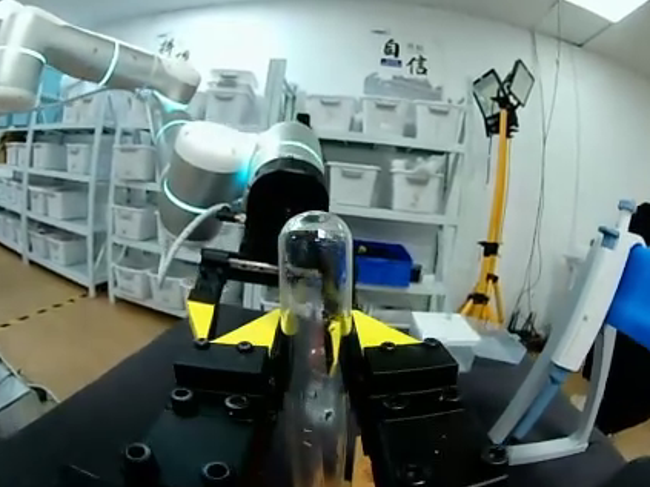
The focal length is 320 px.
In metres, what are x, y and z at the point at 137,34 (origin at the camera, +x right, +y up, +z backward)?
(-1.861, 1.974, -2.290)

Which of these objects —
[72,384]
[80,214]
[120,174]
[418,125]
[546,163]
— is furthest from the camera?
[80,214]

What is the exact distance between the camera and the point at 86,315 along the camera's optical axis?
1.786 metres

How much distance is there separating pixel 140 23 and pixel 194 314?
3.472m

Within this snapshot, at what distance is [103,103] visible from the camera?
1863mm

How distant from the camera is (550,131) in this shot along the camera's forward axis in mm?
2044

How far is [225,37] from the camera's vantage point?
2232mm

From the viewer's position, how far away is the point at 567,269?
217.6cm

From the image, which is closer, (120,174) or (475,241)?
(120,174)

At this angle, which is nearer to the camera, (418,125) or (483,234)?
(418,125)

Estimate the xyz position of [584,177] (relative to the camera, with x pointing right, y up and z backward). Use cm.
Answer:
(221.4, 45.8, -206.1)

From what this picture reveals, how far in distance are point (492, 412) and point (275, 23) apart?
2.780 m

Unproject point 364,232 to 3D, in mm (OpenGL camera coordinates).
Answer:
(292, 77, -2366)

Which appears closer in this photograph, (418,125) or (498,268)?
(418,125)

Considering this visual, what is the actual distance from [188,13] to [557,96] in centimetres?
338.3

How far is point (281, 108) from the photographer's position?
1.856 meters

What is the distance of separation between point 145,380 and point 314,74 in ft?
7.731

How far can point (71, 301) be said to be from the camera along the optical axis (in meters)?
1.887

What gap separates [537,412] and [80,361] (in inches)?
76.00

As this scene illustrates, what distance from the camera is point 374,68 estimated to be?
84.80 inches

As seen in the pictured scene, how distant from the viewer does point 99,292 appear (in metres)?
2.197

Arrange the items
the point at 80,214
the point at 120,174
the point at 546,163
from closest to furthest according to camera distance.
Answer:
the point at 120,174 → the point at 546,163 → the point at 80,214

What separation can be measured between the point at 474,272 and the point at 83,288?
3147 mm
